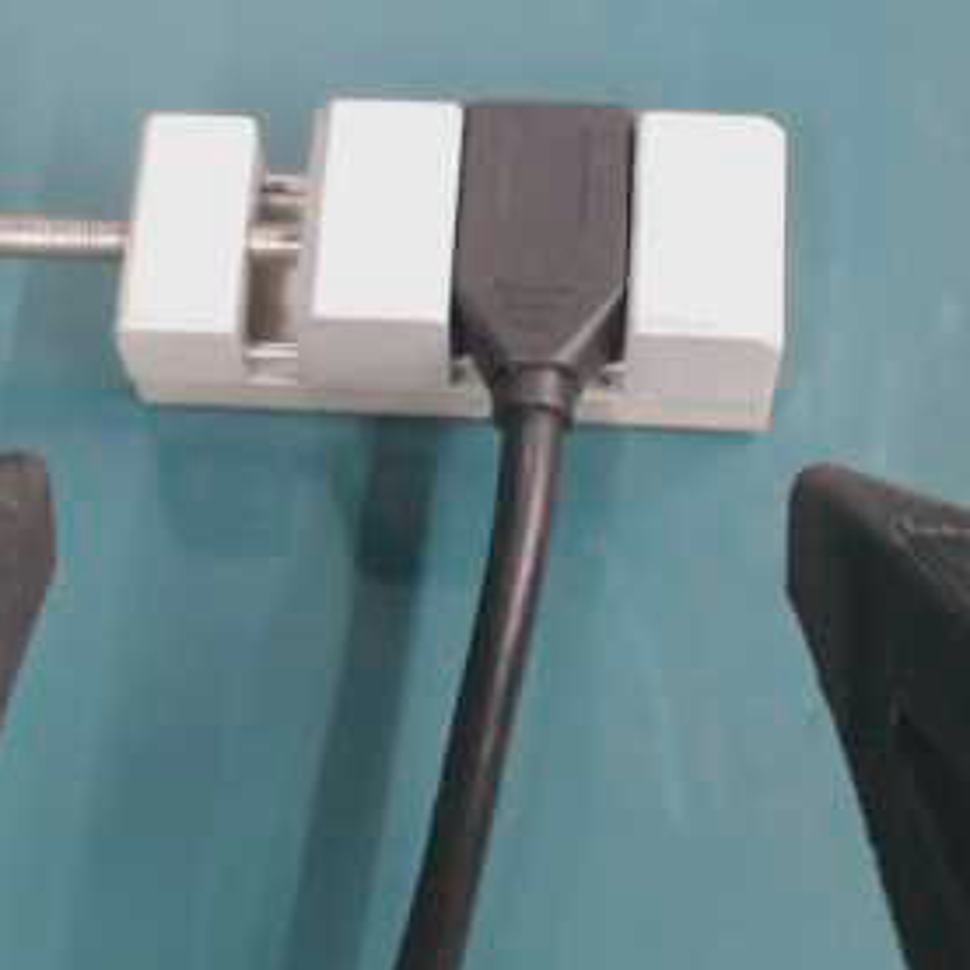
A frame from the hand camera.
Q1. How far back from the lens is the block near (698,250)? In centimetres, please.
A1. approximately 20.9 centimetres

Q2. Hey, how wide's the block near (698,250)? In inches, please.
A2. approximately 0.6 inches

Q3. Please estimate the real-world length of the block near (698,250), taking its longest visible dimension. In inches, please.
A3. approximately 1.2 inches

